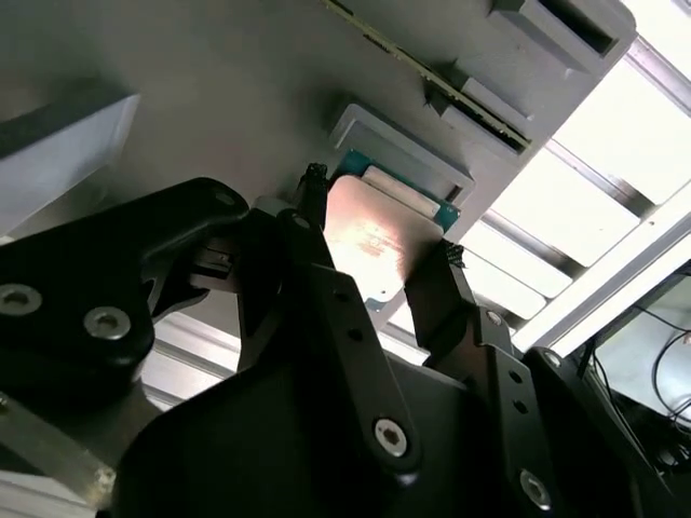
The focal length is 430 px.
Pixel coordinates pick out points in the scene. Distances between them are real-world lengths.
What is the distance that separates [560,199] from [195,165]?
0.156 m

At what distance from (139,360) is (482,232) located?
0.165 meters

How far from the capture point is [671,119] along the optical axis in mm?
168

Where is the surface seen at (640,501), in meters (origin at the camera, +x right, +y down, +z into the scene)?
(0.054, 0.044, 0.077)

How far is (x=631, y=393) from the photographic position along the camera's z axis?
51.48 inches

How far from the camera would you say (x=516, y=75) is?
15.3cm

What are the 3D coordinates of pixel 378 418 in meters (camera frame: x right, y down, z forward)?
(0.005, 0.024, 0.064)

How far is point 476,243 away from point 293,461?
6.26 inches

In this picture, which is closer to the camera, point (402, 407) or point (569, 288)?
point (402, 407)

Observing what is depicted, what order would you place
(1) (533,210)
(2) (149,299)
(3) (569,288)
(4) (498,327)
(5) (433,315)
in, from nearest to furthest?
(2) (149,299)
(4) (498,327)
(5) (433,315)
(1) (533,210)
(3) (569,288)

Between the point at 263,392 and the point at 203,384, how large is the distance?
0.675 feet

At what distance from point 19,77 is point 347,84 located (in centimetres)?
12.1

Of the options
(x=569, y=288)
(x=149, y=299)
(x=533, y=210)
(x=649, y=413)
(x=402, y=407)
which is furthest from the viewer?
(x=649, y=413)

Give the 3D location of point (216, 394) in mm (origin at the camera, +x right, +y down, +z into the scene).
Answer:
(-20, 21, 66)

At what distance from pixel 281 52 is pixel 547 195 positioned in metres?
0.125

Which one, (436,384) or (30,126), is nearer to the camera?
(436,384)

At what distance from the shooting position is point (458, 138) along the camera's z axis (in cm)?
16.5

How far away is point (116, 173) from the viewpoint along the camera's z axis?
6.94 inches

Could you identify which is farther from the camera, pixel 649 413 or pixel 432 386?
pixel 649 413

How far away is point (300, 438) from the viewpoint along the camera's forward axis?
65 millimetres

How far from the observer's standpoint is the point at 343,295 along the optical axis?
8.8cm

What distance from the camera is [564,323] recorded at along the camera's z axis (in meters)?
0.226

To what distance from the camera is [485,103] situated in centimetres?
13.7
